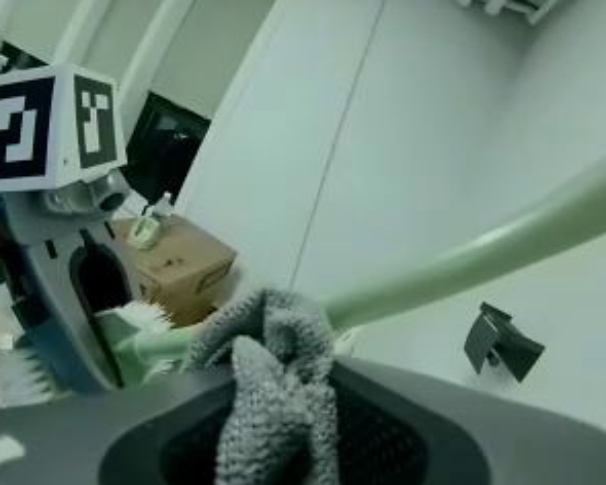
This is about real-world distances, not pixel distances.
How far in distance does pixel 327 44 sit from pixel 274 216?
1097 millimetres

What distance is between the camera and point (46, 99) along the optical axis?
115mm

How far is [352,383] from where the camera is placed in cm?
9.1

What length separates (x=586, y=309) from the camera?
0.482 metres

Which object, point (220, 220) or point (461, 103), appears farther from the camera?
point (220, 220)

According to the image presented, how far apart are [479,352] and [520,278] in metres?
0.277

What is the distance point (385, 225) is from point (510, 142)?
0.791 m

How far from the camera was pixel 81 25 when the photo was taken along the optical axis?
1.922 metres

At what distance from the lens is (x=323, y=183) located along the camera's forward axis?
5.758ft

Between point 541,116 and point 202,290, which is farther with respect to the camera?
point 202,290

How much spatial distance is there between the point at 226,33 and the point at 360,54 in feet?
3.313

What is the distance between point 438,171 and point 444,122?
0.938 feet

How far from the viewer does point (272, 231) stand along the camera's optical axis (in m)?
1.862

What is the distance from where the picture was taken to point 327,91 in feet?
5.437

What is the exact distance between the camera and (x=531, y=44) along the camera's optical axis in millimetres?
1316

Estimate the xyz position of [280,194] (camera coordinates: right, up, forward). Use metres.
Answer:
(-0.136, 0.286, 1.815)

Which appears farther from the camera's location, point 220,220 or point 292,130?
point 220,220

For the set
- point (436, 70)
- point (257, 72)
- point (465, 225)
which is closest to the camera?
point (465, 225)

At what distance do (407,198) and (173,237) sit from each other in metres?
1.300

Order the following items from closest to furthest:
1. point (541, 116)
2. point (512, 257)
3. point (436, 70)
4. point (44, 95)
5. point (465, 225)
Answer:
point (512, 257)
point (44, 95)
point (541, 116)
point (465, 225)
point (436, 70)

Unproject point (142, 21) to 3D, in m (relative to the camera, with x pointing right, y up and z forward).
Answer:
(-1.322, 1.744, 1.961)

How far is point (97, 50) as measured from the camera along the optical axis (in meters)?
2.087

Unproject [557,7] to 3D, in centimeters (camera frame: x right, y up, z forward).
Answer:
(134.9, 119.4, 104.6)
